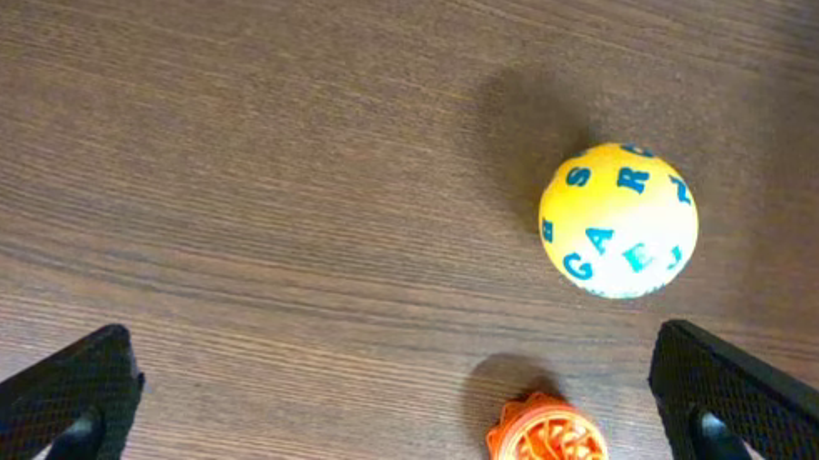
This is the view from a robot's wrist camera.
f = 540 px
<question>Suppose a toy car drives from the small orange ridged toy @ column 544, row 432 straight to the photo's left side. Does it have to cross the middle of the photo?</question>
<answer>yes</answer>
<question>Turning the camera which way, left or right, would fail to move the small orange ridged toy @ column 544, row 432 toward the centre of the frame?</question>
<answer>left</answer>
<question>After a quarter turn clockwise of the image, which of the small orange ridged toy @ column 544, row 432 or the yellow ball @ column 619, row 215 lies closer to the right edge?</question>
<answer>the yellow ball</answer>
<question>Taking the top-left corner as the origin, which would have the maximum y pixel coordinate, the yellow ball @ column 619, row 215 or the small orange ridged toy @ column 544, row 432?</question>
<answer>the small orange ridged toy</answer>
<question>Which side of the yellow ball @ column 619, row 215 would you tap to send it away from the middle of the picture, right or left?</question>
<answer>left</answer>
